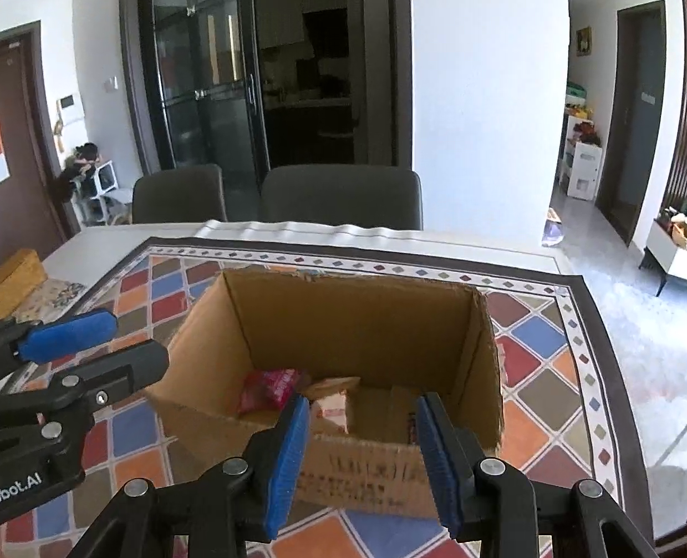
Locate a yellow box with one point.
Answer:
(6,286)

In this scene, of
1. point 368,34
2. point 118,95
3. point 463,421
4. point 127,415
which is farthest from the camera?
point 118,95

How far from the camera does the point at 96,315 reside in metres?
0.141

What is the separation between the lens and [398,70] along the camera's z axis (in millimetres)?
1119

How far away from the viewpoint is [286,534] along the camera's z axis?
9.22 inches

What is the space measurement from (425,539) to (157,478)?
10.83 inches

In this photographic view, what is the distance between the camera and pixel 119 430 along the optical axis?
32.7 cm

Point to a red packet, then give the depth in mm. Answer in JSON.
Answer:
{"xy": [269, 389], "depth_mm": 322}

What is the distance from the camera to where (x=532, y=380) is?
35.0 centimetres

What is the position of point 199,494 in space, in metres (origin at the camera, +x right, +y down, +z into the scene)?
(-0.034, 0.049, 0.063)

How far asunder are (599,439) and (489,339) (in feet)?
0.741

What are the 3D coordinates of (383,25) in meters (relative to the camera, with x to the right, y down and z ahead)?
(0.148, -1.079, 1.151)

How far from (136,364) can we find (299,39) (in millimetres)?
3441

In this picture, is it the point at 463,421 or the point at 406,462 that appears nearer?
the point at 406,462

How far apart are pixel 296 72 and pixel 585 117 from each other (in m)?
2.958

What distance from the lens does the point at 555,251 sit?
0.597m

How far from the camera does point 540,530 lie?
0.181ft

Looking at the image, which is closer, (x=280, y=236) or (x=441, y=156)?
(x=280, y=236)

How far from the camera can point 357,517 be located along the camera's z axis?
24.7 cm
